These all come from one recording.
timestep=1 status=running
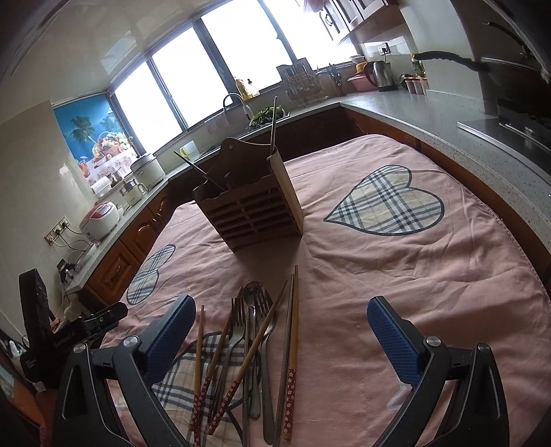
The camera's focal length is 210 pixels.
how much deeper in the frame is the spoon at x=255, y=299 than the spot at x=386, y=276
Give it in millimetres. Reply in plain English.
By about 52 millimetres.
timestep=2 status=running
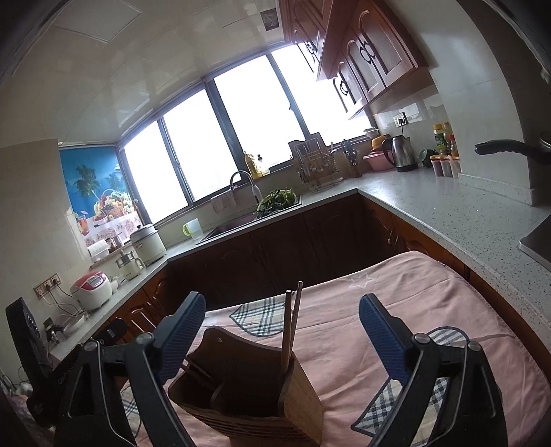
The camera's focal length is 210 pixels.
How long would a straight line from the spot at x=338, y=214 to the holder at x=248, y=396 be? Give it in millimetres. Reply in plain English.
Approximately 1156 millimetres.
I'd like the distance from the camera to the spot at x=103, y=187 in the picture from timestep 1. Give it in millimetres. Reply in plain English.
Roughly 1391 millimetres.
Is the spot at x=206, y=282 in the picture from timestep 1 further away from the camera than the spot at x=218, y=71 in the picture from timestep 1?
No
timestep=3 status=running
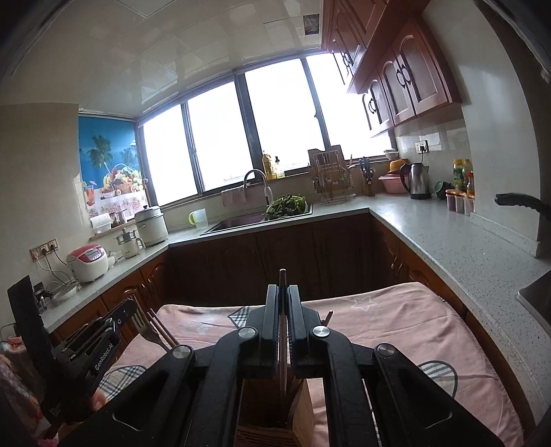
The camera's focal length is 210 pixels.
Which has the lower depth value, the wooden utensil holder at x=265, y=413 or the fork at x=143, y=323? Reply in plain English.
The nearer one is the wooden utensil holder.
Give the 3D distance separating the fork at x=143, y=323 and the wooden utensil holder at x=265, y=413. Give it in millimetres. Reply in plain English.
174 millimetres or so.
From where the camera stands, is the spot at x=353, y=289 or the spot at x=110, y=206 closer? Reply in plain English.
Closer: the spot at x=353, y=289
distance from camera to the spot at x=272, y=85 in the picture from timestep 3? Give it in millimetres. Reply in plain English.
The depth is 1699 millimetres.
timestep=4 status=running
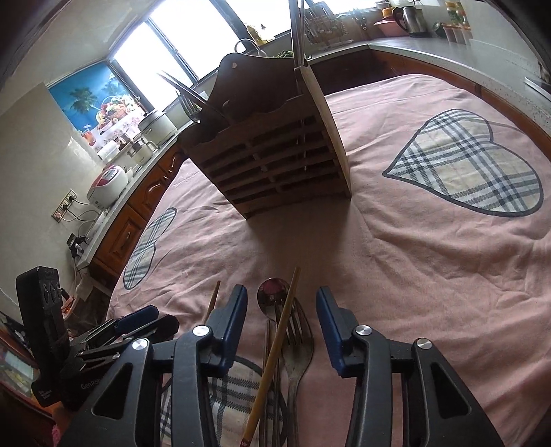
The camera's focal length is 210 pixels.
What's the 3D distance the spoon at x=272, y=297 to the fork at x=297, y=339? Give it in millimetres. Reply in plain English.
roughly 41 millimetres
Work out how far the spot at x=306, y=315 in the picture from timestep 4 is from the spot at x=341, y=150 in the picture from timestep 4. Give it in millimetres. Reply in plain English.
It comes to 172 millimetres.
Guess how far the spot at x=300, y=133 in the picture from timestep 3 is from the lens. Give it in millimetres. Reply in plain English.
Looks like 1810 millimetres.
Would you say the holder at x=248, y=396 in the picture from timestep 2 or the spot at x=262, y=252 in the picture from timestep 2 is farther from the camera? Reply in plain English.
I think the spot at x=262, y=252 in the picture from timestep 2.
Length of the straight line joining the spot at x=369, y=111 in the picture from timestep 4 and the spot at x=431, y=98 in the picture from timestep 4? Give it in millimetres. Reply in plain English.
About 128 millimetres, straight-line.
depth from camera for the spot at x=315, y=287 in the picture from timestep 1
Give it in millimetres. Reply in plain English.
259 millimetres, roughly.
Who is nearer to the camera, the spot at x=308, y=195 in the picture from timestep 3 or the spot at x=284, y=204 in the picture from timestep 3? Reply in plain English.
The spot at x=284, y=204 in the picture from timestep 3 is closer to the camera.
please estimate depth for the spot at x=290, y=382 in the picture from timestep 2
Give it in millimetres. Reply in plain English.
156 millimetres from the camera.
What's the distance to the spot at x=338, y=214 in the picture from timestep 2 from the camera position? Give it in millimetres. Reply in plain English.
About 1224 millimetres.
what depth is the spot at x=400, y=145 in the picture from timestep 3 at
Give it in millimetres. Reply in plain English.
Roughly 1550 millimetres.
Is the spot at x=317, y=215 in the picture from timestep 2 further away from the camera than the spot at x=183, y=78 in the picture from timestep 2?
No
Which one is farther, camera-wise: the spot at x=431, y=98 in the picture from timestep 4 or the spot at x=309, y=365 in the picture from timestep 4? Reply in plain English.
The more distant is the spot at x=431, y=98 in the picture from timestep 4.
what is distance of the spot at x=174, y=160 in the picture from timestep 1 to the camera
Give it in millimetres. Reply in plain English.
I'd say 2010 millimetres.
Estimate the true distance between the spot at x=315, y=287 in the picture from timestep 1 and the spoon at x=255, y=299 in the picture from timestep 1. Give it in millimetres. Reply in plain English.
The distance is about 79 millimetres.
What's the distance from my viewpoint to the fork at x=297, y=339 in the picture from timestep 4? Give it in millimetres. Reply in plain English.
Close to 146 millimetres.
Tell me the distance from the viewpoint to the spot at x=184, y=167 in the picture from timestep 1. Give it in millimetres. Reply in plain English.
The camera is 1570 millimetres from the spot at x=184, y=167 in the picture from timestep 1.
